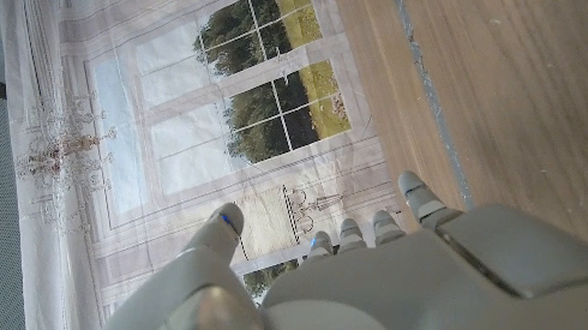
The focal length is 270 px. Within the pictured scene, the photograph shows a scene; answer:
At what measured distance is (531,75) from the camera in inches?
5.79

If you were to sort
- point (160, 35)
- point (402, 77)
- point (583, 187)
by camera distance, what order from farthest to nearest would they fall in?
point (160, 35) > point (402, 77) > point (583, 187)

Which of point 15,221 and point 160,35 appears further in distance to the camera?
point 15,221

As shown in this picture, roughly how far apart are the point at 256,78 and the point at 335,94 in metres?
0.173

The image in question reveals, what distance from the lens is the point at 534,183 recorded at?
0.529 feet

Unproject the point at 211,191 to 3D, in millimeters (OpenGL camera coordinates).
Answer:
(-172, -52, -551)

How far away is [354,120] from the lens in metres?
0.537

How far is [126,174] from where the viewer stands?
594mm

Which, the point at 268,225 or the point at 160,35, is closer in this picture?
the point at 268,225

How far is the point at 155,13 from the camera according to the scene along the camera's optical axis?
0.661m

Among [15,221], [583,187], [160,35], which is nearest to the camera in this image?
[583,187]

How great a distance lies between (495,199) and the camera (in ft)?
0.671

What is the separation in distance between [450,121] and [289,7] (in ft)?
1.566

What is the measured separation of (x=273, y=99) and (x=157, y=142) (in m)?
0.270

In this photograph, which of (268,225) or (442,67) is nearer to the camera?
(442,67)

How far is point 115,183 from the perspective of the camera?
596 millimetres

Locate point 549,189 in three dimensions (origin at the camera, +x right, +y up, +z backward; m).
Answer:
(0.143, -0.013, -0.151)

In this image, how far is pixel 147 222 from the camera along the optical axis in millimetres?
561

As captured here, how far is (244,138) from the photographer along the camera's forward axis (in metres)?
0.565

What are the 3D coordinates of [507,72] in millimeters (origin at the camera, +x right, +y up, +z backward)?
(125, 49, -163)

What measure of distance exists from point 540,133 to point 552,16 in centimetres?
5.3

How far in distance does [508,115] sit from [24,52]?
100.2cm

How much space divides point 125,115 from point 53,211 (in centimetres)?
26.5
